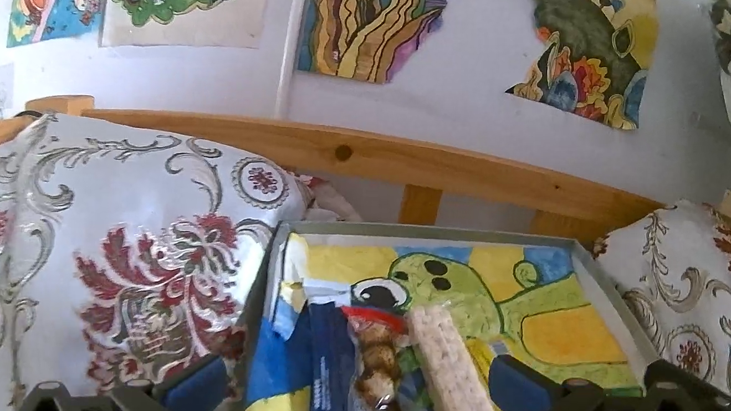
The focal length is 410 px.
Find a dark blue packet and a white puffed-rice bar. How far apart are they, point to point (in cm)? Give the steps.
Dark blue packet: at (328, 371), depth ≈ 29.5 cm
White puffed-rice bar: at (452, 371), depth ≈ 28.9 cm
Offset across the image ≈ 9.1 cm
Depth offset = 29.5 - 28.9 = 0.6 cm
Straight-line distance = √(offset across the image² + depth offset²) = √(9.1² + 0.6²) = 9.1 cm
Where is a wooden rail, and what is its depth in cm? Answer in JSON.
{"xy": [409, 162], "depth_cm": 48.6}
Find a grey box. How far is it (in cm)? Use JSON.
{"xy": [274, 255], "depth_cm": 37.2}
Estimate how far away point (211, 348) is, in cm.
28.6
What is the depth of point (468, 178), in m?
0.493
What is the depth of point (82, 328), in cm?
23.3
